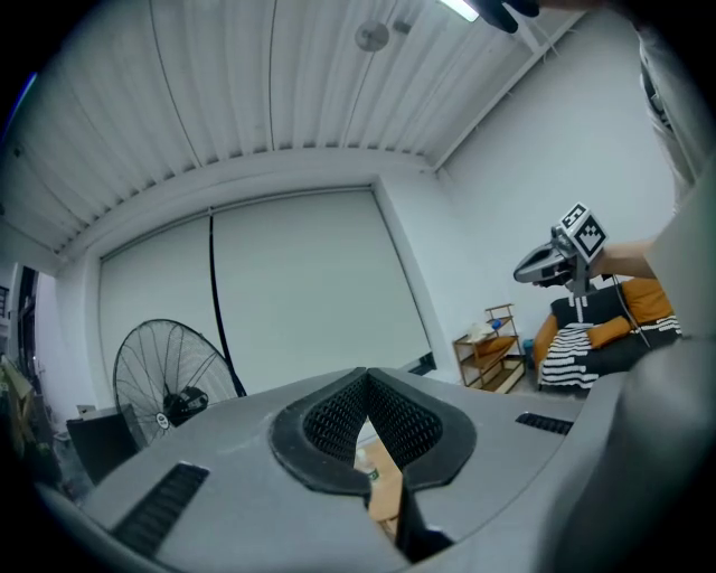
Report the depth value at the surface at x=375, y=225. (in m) 1.718 metres
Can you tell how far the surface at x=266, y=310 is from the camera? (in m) 1.228 metres
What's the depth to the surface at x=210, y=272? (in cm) 114.3 centimetres
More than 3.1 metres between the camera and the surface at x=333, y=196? no
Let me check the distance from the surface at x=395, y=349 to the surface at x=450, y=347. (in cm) 51.7 centimetres
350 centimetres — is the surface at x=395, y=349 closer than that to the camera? yes
